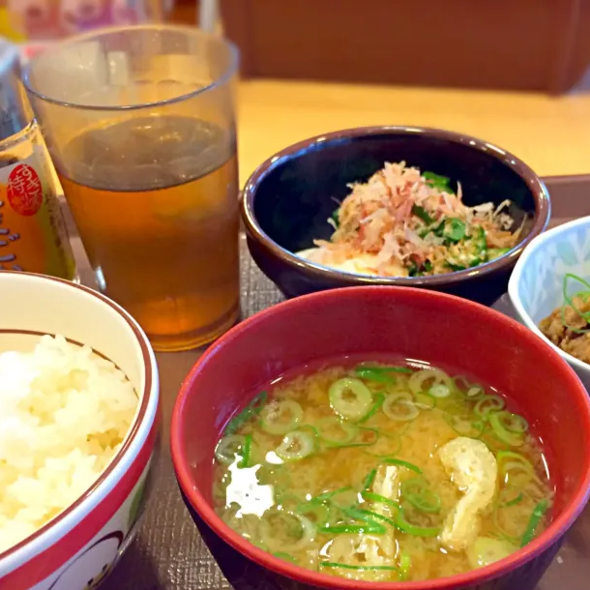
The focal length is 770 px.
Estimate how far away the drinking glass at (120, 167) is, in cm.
29.4
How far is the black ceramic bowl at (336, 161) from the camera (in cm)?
33.7
